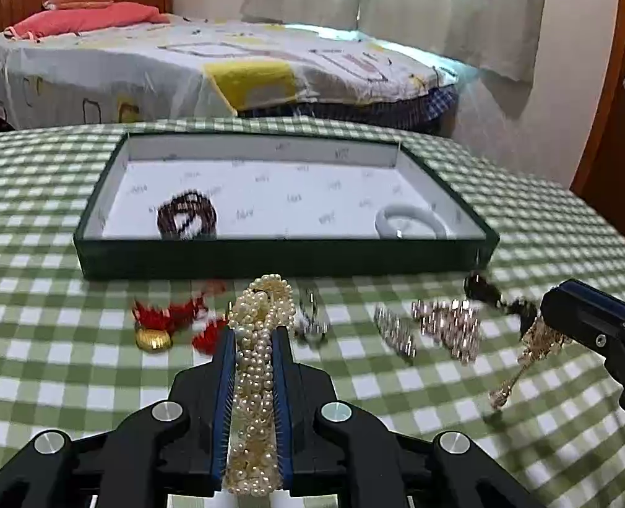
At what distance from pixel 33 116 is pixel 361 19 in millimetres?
1602

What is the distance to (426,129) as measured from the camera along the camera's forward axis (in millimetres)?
1590

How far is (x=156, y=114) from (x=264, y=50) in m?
0.381

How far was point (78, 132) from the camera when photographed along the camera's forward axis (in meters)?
0.435

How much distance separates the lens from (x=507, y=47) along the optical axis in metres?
1.346

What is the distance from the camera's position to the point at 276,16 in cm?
187.3

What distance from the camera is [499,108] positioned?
5.114 ft

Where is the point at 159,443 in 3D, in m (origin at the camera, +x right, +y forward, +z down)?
(-0.030, 0.068, 0.040)

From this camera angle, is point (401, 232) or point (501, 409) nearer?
point (501, 409)

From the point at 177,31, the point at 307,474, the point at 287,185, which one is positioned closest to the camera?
the point at 307,474

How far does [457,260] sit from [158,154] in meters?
0.326

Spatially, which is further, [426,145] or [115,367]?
[426,145]

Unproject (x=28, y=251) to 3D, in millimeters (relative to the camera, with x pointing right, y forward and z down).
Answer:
(-221, 239, -1)

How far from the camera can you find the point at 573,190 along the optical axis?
58.75 inches

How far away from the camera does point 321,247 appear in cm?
25.8

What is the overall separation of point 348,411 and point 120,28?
218.5 cm

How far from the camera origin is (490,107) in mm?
1584

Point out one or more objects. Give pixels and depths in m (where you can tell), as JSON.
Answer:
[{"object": "dark bead bracelet", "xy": [187, 221]}, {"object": "dark green tray", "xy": [284, 263], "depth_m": 0.261}, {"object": "white bangle", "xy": [411, 221]}]
